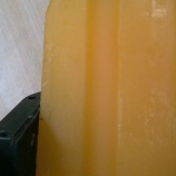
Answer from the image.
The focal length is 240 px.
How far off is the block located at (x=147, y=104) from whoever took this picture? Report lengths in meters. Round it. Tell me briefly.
Close to 0.07 meters.

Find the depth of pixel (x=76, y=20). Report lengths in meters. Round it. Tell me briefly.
Roughly 0.08 meters.

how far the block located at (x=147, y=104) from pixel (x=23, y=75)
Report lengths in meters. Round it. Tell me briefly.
My estimate is 0.10 meters.

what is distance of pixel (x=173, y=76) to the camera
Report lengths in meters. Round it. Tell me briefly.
Roughly 0.07 meters.

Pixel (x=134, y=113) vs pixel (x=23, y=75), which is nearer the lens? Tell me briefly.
The nearer one is pixel (x=134, y=113).

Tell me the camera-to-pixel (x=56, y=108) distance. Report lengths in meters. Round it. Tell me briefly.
Approximately 0.08 meters.

